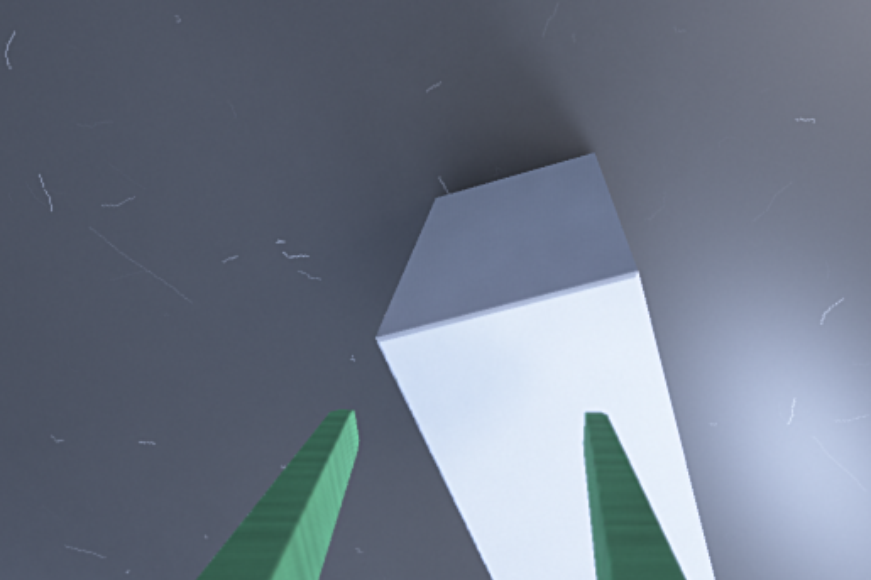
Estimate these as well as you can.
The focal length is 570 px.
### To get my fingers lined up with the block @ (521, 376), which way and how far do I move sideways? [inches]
Right 0.4 inches

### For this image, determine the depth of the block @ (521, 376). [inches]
4.8 inches

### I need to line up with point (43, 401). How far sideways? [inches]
Left 7.5 inches

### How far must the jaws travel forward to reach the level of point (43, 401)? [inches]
4.2 inches

